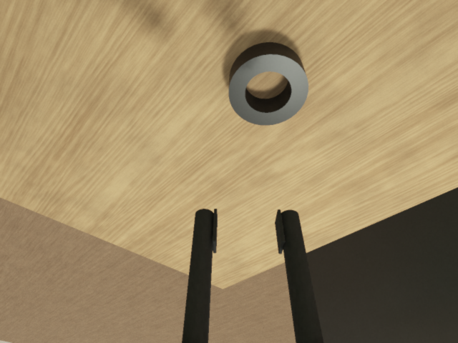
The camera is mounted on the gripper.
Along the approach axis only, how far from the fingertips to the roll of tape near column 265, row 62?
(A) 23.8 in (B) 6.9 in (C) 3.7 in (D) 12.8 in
C

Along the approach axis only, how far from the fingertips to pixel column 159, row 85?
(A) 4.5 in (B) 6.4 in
A

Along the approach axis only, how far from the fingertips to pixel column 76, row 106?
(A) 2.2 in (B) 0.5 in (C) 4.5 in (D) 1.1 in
C

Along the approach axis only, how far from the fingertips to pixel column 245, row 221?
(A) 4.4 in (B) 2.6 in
A

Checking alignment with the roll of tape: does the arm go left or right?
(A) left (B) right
B

